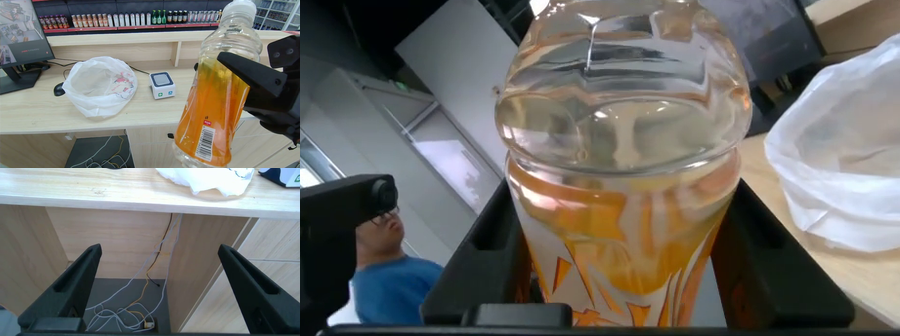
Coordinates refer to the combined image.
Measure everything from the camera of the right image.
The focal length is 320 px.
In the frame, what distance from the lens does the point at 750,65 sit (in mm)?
849

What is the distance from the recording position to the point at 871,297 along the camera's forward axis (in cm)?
33.3

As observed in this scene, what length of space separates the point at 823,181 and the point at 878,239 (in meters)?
0.136

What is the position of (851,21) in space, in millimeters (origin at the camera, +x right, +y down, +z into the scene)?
(494, -291, 627)

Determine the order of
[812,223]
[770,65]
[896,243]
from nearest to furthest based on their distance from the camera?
[896,243] → [812,223] → [770,65]

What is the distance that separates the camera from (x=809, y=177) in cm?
48.8

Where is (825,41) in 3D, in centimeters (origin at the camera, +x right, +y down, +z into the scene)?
(49.6, -28.0, 69.9)

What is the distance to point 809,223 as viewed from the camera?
43.0 centimetres

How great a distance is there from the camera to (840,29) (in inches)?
25.76

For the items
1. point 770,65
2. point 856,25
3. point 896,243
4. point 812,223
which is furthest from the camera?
point 770,65

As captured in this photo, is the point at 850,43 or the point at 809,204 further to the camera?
the point at 850,43

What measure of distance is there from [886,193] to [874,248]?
0.068 m

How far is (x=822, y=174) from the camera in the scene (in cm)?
49.6

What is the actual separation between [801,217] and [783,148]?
0.111m

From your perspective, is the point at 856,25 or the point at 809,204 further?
the point at 856,25

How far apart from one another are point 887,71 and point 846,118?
0.240 feet

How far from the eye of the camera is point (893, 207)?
0.366 metres

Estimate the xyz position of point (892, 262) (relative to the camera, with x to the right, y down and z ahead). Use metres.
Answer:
(0.316, 0.102, 0.346)

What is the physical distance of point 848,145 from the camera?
48.5 centimetres

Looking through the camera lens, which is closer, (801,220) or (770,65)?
(801,220)

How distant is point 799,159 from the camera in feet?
1.625

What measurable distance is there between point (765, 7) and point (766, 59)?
11.9 centimetres

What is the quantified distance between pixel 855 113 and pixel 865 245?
208 mm
